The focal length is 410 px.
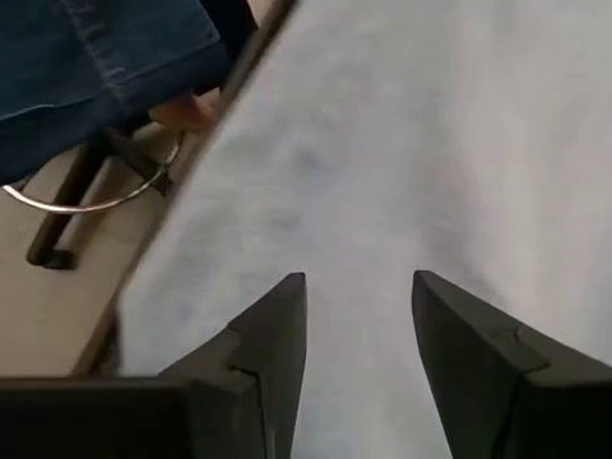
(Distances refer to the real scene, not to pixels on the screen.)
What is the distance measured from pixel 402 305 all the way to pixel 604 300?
0.10m

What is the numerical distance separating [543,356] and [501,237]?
0.507 ft

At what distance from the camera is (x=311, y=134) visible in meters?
0.21

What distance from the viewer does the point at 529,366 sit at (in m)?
0.06

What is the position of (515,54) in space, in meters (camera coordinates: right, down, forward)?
(0.117, -0.097, 0.225)

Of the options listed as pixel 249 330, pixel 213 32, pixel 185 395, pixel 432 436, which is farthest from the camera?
pixel 213 32

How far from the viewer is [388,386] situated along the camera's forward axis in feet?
0.62

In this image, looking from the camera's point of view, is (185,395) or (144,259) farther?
(144,259)

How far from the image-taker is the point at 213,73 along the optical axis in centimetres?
38.3

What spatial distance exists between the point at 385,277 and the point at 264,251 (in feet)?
0.20

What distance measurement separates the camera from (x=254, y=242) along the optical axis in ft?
0.66

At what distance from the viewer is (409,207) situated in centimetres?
20.6

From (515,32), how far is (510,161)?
77 mm

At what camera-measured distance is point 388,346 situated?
19.2cm

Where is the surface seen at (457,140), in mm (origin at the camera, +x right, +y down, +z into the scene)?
(78, -46, 212)

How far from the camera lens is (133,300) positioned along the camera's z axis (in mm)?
192

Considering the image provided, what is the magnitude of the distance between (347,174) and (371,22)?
0.09 meters

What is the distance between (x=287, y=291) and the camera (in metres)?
0.09

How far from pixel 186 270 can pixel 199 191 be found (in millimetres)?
39

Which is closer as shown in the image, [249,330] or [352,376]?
[249,330]

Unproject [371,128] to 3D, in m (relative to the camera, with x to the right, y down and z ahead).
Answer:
(0.034, -0.053, 0.214)

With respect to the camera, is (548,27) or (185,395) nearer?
(185,395)

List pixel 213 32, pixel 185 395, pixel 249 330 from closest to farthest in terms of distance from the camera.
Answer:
pixel 185 395
pixel 249 330
pixel 213 32
